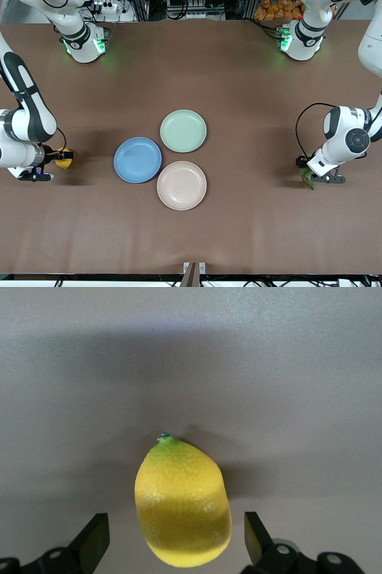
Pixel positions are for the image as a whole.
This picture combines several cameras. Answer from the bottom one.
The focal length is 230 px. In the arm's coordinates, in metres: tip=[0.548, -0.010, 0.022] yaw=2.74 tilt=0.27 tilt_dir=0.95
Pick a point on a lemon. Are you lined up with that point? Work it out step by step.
Lemon: pixel (182, 501)
Spot straight below the gripper: (176, 515)
Error right in the picture ~ 0.007 m
Error up in the picture ~ 0.030 m
Picture right, in the arm's axes = (cos(yaw), sin(yaw)) = (cos(2.74), sin(2.74)) = (-0.920, 0.391)
Picture up, in the arm's axes = (-sin(yaw), cos(yaw)) = (-0.391, -0.920)
Move = error right * picture right + error up * picture up = 0.007 * (-0.920, 0.391) + 0.030 * (-0.391, -0.920) = (-0.018, -0.025) m
New position = tip + move = (0.548, -0.010) + (-0.018, -0.025) = (0.530, -0.035) m
Distance to move = sqrt((-0.018)**2 + (-0.025)**2) = 0.031 m
Lined up (within 0.02 m)? 0.031 >= 0.02, so no
